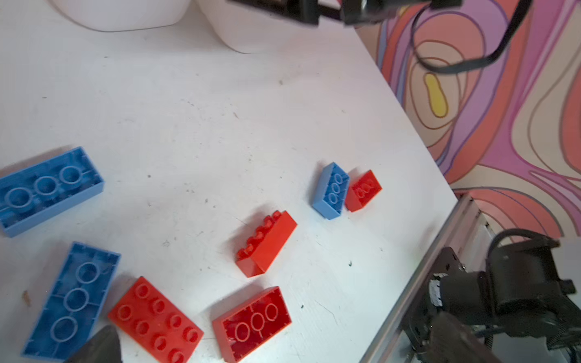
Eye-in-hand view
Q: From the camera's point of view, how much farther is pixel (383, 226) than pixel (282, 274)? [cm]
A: 14.1
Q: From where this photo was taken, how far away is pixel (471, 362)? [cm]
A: 7.3
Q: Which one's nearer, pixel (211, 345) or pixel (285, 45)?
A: pixel (211, 345)
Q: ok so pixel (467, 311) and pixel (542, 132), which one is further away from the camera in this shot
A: pixel (542, 132)
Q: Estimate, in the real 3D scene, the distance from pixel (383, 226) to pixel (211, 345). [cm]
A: 29.5
